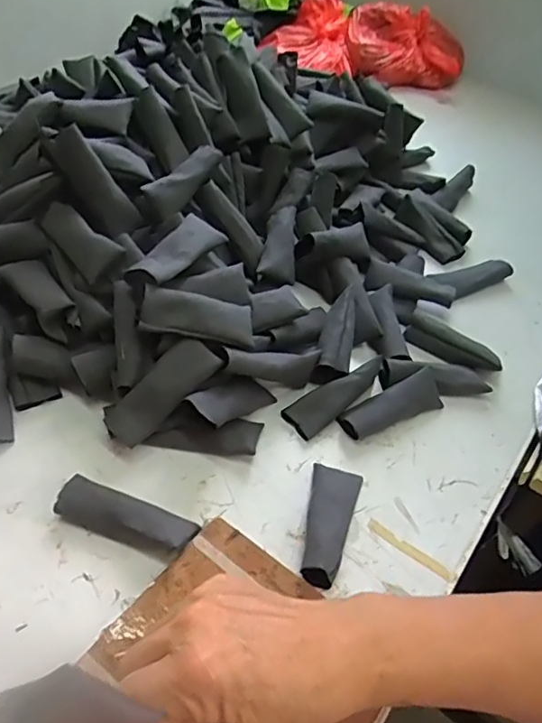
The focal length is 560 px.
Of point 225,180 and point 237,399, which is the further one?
point 225,180

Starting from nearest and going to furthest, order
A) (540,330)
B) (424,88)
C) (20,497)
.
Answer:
1. (20,497)
2. (540,330)
3. (424,88)

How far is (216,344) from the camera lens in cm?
48.6

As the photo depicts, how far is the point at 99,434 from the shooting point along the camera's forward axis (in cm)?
50.0

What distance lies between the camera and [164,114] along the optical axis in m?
0.624

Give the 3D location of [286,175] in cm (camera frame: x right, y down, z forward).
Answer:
(2.0, -23.4, 72.3)

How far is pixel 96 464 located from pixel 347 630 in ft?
0.981

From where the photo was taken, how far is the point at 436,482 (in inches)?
19.60

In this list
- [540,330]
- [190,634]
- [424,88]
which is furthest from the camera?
[424,88]

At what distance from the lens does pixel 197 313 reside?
48.0 centimetres

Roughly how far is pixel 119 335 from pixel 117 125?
10.00 inches

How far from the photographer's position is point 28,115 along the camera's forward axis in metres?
0.594

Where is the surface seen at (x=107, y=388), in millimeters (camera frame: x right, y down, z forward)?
(-143, 24, 498)

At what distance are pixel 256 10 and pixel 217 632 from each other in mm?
1160

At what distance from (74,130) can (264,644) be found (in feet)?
1.570

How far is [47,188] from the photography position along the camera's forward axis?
57.0 cm

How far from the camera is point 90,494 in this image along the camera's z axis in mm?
440

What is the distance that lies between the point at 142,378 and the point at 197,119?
318mm

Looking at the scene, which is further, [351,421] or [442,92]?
[442,92]

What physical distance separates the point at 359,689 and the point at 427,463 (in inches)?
11.96

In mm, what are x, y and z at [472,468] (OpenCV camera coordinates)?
(187, 99, 509)

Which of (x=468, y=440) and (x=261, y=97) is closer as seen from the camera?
(x=468, y=440)

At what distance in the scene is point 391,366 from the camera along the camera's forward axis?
21.63 inches
